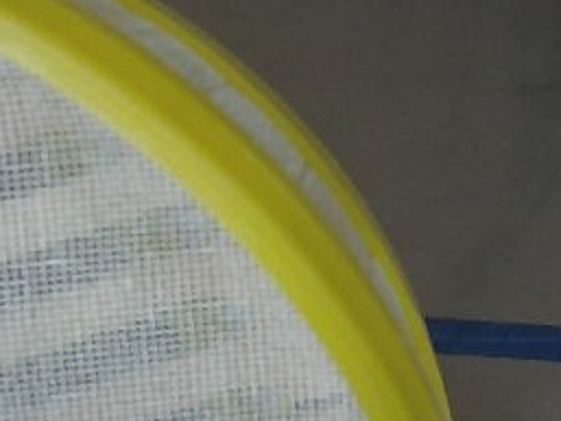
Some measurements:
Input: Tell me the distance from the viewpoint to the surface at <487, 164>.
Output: Around 264 mm
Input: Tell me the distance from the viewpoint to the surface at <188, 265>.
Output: Around 156 mm
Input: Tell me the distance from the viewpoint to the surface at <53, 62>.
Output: Around 122 mm
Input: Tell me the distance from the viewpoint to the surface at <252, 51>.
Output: Around 265 mm
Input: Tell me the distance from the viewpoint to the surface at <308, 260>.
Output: Around 124 mm
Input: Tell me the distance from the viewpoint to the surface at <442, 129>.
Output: Around 264 mm
